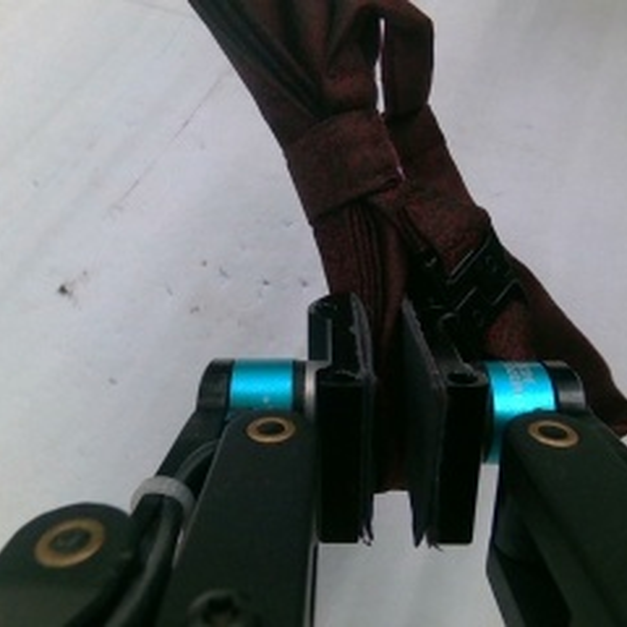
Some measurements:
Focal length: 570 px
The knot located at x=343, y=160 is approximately 1.7 cm in width.
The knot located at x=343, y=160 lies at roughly 9.2 cm from the camera.
